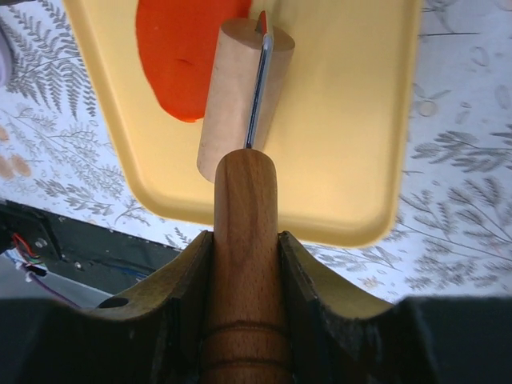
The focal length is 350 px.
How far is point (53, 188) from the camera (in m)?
0.38
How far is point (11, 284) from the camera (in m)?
0.59
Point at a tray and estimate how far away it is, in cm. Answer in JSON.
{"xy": [335, 144], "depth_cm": 22.4}
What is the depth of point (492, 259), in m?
0.23
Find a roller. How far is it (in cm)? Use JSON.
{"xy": [226, 123], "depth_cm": 19.4}
